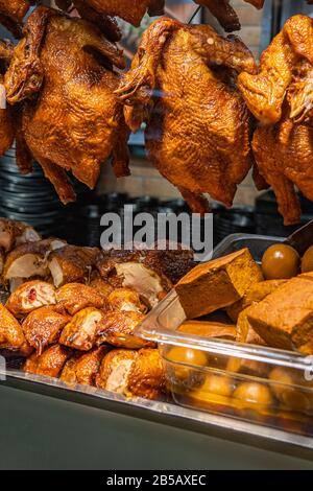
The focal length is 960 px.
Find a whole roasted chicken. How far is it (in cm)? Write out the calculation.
Location: (191, 108)
Edges: (170, 20), (206, 210)
Size in the image = sqrt((206 - 170)^2 + (210 - 20)^2) = 193 px
Actual size: about 28.0 cm
Distance from the camera = focal length * actual size / size in the image = 960 * 28.0 / 193 = 139.3 cm
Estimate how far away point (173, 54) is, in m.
1.399
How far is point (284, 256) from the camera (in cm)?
142.5
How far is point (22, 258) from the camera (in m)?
1.709
